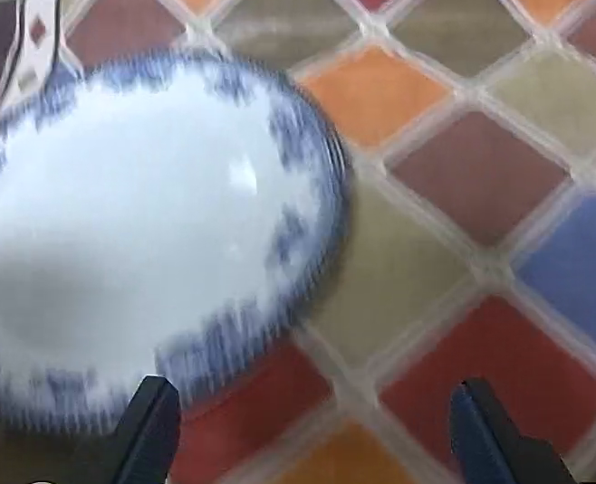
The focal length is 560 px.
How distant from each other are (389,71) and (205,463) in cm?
21.0

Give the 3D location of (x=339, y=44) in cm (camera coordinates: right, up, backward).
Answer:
(2.3, 11.0, -29.7)

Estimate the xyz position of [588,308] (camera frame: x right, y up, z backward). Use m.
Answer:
(0.109, -0.025, -0.188)

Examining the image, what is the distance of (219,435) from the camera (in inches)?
6.98

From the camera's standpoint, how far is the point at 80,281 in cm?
22.1

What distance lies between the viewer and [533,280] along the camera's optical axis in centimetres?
19.9

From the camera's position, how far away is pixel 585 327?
0.604 feet

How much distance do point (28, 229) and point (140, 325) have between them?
0.281ft

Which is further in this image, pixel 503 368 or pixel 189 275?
pixel 189 275

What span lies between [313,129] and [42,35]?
21.3 cm

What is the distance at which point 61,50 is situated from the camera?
0.32 m

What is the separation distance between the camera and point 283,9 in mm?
297

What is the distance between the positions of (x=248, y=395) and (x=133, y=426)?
0.310 feet

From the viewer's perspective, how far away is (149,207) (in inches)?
9.45

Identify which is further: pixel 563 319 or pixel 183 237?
pixel 183 237

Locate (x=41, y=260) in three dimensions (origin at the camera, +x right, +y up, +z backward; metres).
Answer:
(-0.114, -0.008, -0.230)

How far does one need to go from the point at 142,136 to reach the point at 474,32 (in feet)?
0.62

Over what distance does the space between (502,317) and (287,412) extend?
8.3 cm

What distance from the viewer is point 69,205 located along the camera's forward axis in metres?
0.25

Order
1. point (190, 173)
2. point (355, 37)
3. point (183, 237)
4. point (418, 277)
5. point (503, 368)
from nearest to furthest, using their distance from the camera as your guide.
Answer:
point (503, 368)
point (418, 277)
point (183, 237)
point (190, 173)
point (355, 37)

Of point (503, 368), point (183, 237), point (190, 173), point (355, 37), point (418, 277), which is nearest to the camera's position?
point (503, 368)

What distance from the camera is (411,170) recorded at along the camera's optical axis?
23.8 cm

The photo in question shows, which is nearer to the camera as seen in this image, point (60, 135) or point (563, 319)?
point (563, 319)
